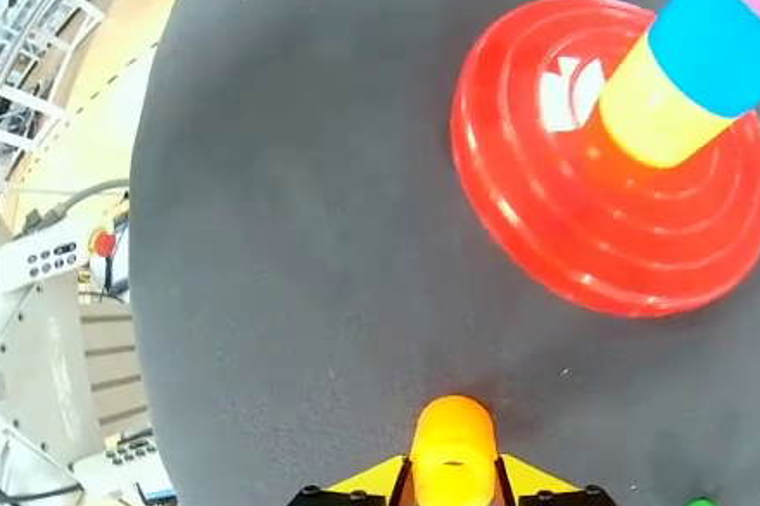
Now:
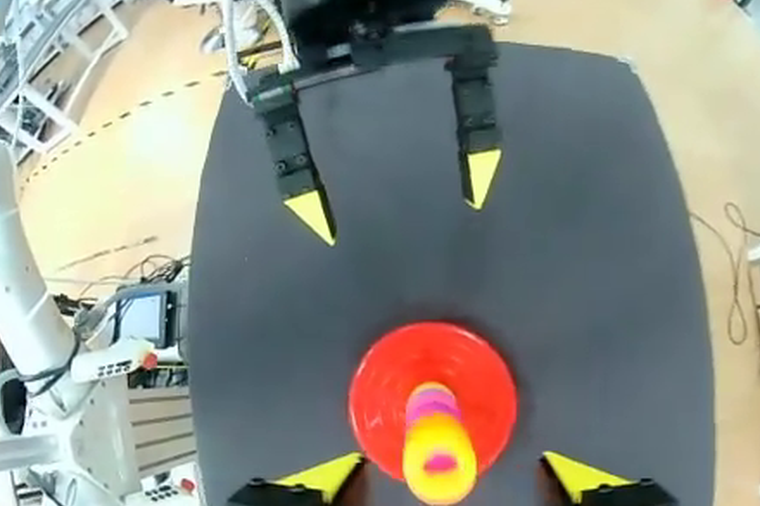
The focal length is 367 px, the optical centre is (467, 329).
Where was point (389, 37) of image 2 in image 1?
out of view
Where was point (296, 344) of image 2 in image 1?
[322, 64]
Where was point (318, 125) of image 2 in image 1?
out of view
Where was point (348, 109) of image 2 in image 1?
out of view
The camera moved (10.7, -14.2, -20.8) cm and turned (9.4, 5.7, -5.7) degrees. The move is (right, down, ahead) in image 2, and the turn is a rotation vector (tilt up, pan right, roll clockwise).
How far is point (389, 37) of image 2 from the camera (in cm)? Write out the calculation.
Match in image 1: out of view, so can't triangulate
Depth by eye ≈ 13.5 cm
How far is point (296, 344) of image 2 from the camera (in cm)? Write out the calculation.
Match in image 1: (322, 64)
Lens distortion: too large to triangulate
Depth by eye ≈ 37.0 cm
